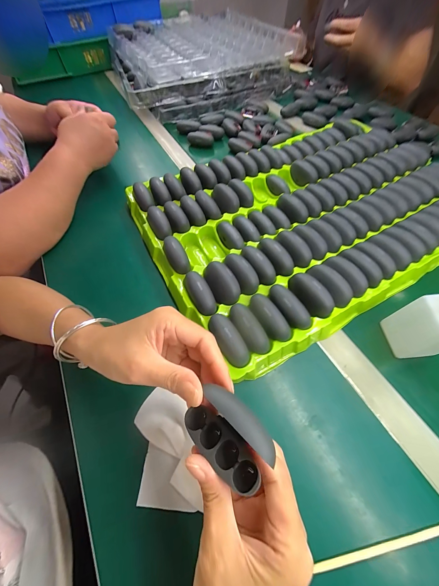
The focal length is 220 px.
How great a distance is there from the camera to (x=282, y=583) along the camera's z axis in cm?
12.4

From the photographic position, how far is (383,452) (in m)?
0.233

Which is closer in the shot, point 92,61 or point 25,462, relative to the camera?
point 25,462

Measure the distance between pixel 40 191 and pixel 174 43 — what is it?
58.7 centimetres

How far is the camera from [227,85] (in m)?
0.610

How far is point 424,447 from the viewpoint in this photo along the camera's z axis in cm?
23.2

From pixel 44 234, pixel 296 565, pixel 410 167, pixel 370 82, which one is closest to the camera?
pixel 296 565

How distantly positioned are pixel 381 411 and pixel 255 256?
0.771 feet

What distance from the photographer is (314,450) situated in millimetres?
235

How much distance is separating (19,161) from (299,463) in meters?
0.663

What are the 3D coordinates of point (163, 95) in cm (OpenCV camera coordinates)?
(-14.3, -51.0, 58.4)

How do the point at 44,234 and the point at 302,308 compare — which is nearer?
the point at 302,308

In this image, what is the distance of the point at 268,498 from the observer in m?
0.144

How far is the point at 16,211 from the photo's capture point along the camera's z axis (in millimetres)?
333

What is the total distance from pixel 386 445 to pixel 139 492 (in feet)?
0.843

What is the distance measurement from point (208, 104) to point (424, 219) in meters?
0.593

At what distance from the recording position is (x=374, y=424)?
0.808 feet

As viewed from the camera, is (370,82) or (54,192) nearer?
(54,192)

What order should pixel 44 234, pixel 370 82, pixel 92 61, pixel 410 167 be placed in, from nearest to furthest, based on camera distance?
pixel 44 234 → pixel 410 167 → pixel 370 82 → pixel 92 61

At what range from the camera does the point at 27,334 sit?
271 mm

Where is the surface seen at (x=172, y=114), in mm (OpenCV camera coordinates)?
(-123, -471, 596)

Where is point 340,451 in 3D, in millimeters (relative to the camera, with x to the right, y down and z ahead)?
(128, 167, 235)

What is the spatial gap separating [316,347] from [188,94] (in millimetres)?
703
